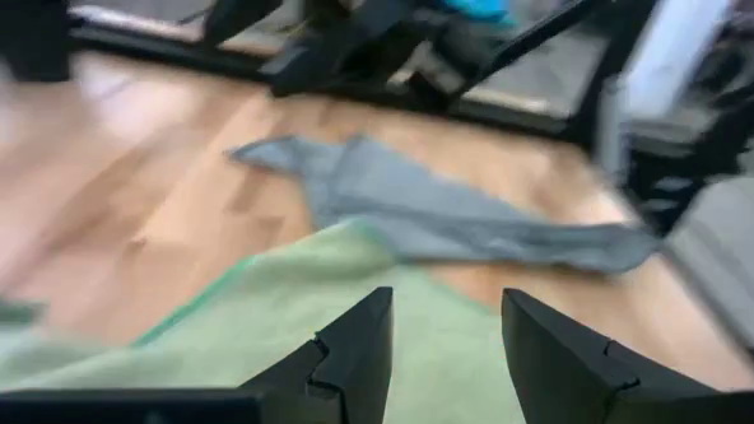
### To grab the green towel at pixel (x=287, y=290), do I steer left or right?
From what I can see, left.

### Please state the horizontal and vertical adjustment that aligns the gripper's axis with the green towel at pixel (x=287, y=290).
Shift 9.5 centimeters to the left and 7.6 centimeters down.

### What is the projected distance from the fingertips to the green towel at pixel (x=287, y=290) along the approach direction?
Estimated 15.2 centimeters.

